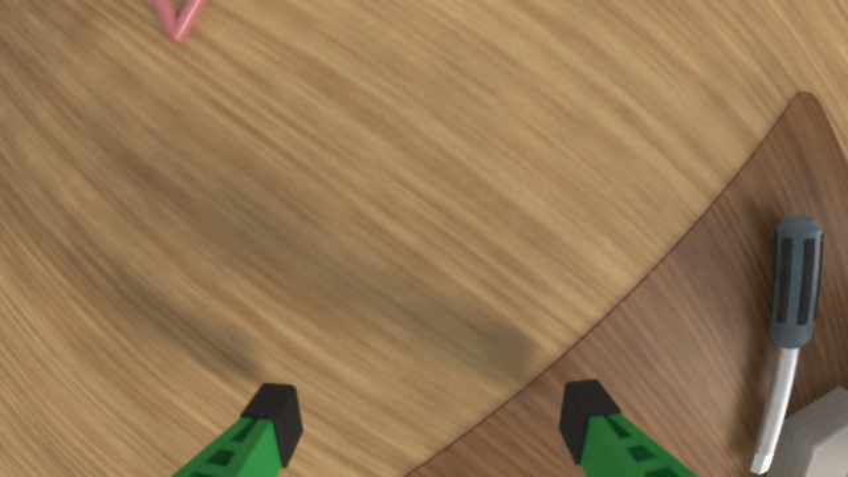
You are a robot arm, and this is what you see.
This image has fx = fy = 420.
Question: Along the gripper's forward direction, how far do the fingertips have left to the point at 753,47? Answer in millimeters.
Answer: Roughly 13 millimeters.

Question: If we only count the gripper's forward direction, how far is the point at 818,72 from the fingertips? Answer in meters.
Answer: Roughly 0.013 meters.

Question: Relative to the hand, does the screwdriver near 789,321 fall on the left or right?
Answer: Right.

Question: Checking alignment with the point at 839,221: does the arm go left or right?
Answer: Right.

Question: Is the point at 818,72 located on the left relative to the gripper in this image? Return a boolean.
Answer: False

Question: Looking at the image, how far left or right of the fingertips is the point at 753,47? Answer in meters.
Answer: Right: 0.102 meters.

